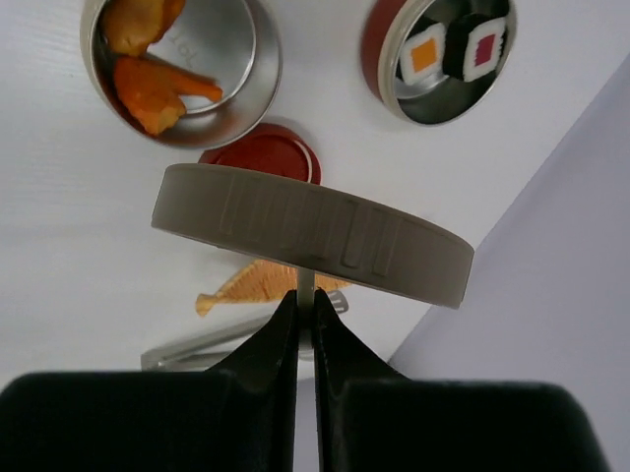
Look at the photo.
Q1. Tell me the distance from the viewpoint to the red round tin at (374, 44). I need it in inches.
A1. That's 11.4 inches.

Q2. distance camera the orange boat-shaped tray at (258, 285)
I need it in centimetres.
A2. Maybe 43.1 centimetres.

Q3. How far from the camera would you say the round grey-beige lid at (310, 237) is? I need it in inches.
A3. Around 3.6 inches.

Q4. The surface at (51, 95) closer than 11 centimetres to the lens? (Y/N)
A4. N

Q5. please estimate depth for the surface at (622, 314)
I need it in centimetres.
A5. It's about 45.5 centimetres away.

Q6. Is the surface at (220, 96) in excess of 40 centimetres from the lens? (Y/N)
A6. N

